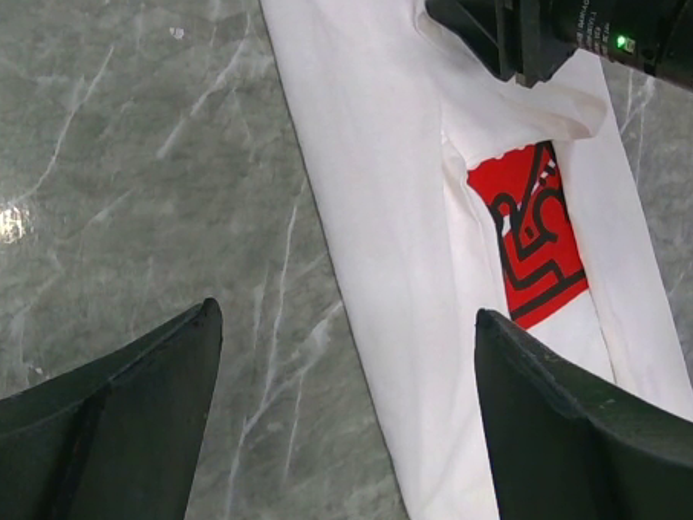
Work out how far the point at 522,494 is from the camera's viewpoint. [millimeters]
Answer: The estimated depth of the point at 522,494 from the camera is 103 mm.
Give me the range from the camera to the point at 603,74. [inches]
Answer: The camera is separated from the point at 603,74 by 18.9 in.
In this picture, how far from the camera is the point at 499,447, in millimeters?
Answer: From the viewpoint of this photo, the point at 499,447 is 121 mm away.
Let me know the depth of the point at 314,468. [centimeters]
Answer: The range from the camera to the point at 314,468 is 34.0 cm.
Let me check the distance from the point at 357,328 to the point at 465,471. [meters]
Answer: In the real scene, the point at 357,328 and the point at 465,471 are separated by 0.124 m, point to point.
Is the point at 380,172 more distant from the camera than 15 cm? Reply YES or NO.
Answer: YES
